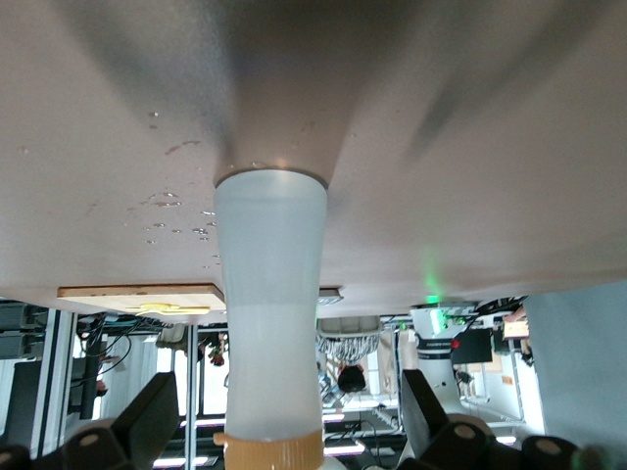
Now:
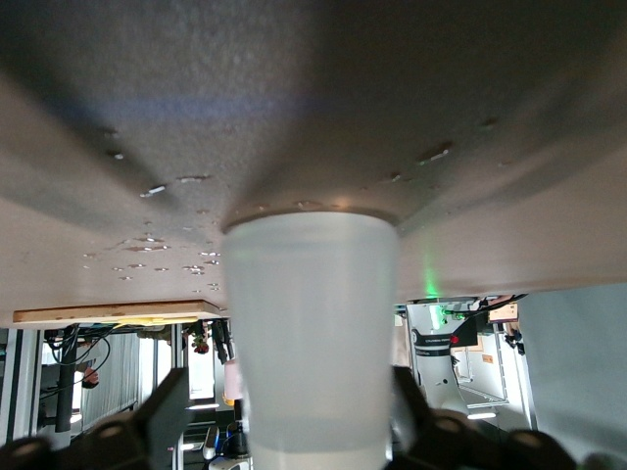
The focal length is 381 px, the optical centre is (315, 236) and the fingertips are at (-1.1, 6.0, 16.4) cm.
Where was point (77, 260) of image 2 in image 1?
[120, 216]
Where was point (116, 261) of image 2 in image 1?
[146, 219]
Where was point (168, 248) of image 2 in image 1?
[181, 204]
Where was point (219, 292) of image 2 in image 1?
[221, 266]
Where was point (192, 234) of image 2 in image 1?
[195, 190]
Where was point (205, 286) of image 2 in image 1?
[211, 258]
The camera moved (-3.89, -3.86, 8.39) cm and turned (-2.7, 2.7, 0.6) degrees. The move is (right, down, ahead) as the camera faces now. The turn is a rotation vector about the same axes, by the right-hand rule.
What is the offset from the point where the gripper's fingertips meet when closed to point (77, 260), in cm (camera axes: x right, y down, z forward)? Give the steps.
Same point in image 1: (120, 216)
Lens distortion: small
With the camera's turn undone = (120, 216) rotated by (2.7, -2.7, -0.6) degrees = (96, 199)
Disparity in y = 199 - 260 = -61 px
Pixels from centre = 199 - 236 = -37 px
Depth = (focal length * move down - pixels from centre * move ahead) / disparity = (381 * (-3.86) - (-37) * 8.39) / (-61) = (-1470.66 - (-310.43)) / (-61) = -1160.23 / (-61) = 19.0 cm
Right of the camera = (x - centre x) * depth / focal length = (77 - 315) * 19.0 / 381 = -11.9 cm
Down from the camera = (y - centre y) * depth / focal length = (260 - 236) * 19.0 / 381 = 1.2 cm
From the fingertips = (right, down, depth) - fingertips = (-11.9, 1.2, 19.0) - (-1.1, 6.0, 16.4) = (-10.8, -4.8, 2.6) cm
Between the fingers? no
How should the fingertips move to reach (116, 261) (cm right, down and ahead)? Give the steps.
Same point in image 1: (146, 219)
Lens distortion: small
With the camera's turn undone = (146, 219) rotated by (2.7, -2.7, -0.6) degrees = (123, 202)
Disparity in y = 202 - 261 = -59 px
Pixels from centre = 202 - 236 = -34 px
Depth = (focal length * move down - pixels from centre * move ahead) / disparity = (381 * (-3.86) - (-34) * 8.39) / (-59) = (-1470.66 - (-285.26)) / (-59) = -1185.4 / (-59) = 20.1 cm
Right of the camera ≈ -10.7 cm
Down from the camera ≈ 1.3 cm
From the fingertips = (right, down, depth) - fingertips = (-10.7, 1.3, 20.1) - (-1.1, 6.0, 16.4) = (-9.6, -4.7, 3.7) cm
Between the fingers? no
